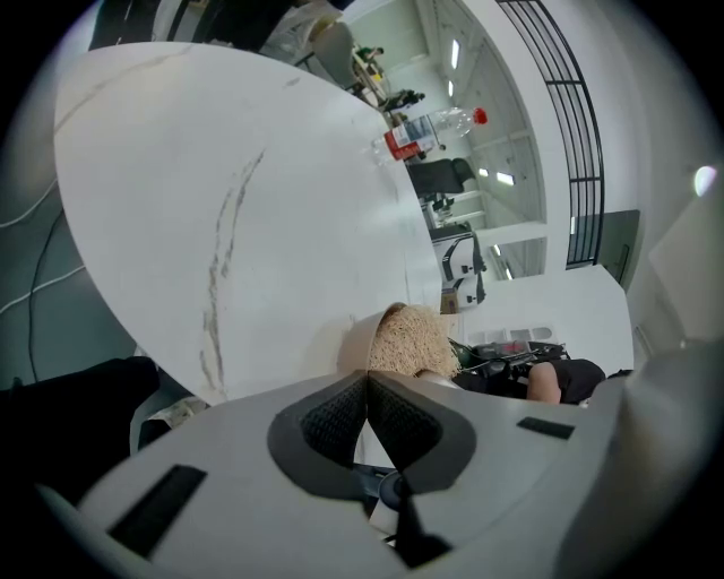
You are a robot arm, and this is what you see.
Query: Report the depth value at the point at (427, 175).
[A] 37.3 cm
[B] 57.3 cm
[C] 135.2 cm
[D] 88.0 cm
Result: C
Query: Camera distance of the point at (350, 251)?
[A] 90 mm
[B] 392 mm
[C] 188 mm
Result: C
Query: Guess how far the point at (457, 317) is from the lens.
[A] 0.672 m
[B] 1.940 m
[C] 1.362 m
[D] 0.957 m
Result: B
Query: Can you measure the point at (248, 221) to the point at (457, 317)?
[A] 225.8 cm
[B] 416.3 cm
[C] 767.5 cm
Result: A
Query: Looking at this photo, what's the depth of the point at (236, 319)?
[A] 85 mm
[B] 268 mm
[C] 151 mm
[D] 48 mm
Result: A
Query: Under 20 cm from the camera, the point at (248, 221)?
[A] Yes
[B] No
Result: A
